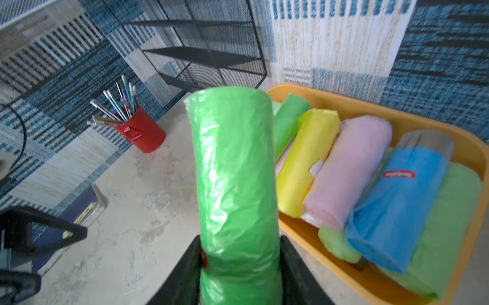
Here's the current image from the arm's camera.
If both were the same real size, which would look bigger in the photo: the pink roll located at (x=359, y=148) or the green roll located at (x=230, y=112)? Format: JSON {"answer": "the green roll"}
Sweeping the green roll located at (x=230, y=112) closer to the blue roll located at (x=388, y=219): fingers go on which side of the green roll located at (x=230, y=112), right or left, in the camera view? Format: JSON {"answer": "left"}
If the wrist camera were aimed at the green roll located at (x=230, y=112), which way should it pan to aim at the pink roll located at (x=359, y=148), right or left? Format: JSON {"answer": "right"}
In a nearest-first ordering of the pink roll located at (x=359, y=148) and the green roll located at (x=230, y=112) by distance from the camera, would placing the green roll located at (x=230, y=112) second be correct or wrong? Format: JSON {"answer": "wrong"}
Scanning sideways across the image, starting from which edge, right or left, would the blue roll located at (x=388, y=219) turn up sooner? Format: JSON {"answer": "right"}
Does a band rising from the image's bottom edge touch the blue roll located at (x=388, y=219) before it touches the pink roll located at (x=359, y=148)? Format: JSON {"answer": "yes"}
